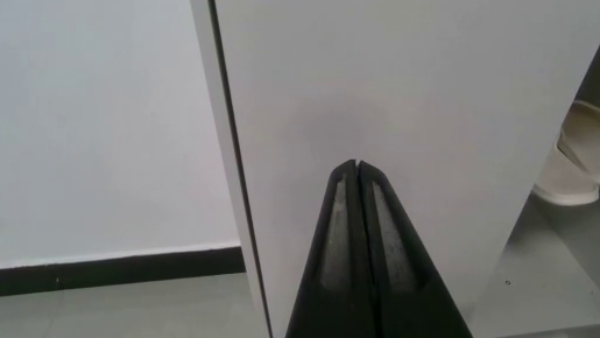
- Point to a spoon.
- I don't see any spoon in this image.
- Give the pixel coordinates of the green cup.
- I'd need a view that shows the green cup, and this one doesn't.
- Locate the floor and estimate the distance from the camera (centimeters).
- (94,337), 72.5 cm
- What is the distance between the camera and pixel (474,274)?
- 40.9 cm
